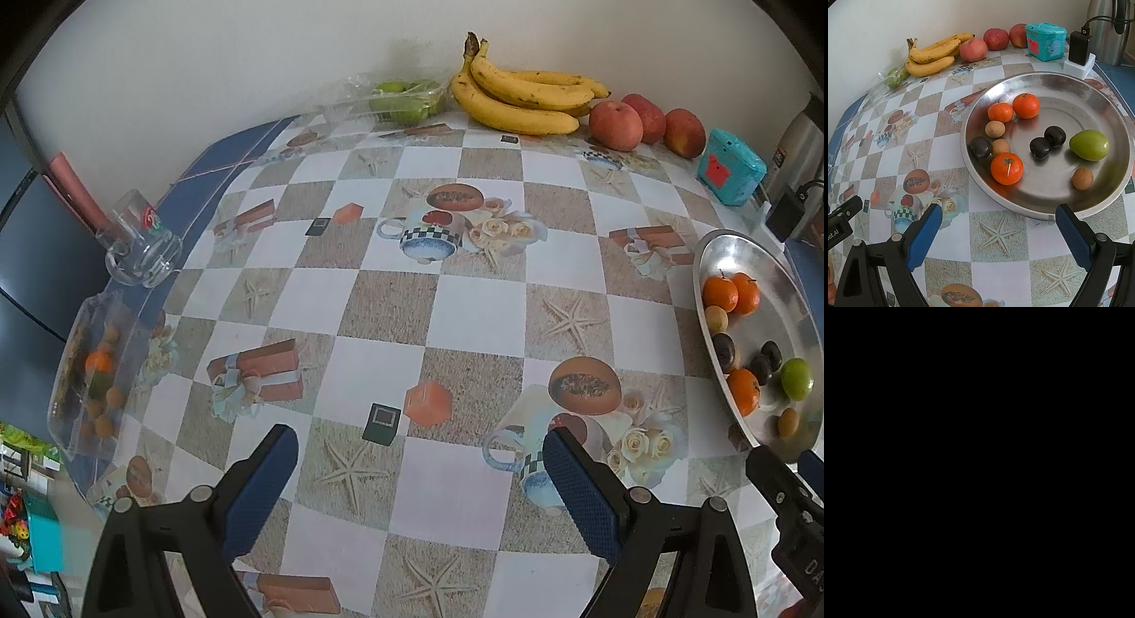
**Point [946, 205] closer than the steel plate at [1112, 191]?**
nope

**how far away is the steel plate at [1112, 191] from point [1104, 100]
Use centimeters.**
15

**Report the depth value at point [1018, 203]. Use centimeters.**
14

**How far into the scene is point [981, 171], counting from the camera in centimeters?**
17

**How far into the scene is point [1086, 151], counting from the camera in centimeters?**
15

